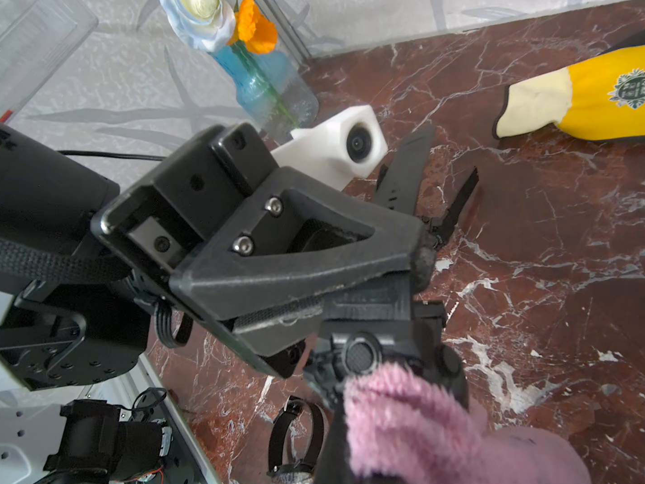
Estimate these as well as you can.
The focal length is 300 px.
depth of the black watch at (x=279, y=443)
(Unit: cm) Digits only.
35.1
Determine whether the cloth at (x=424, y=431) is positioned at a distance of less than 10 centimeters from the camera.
yes
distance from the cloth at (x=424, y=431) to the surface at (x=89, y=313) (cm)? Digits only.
19.9
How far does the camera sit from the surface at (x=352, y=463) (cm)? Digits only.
6.6
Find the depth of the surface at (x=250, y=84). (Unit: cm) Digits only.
55.8
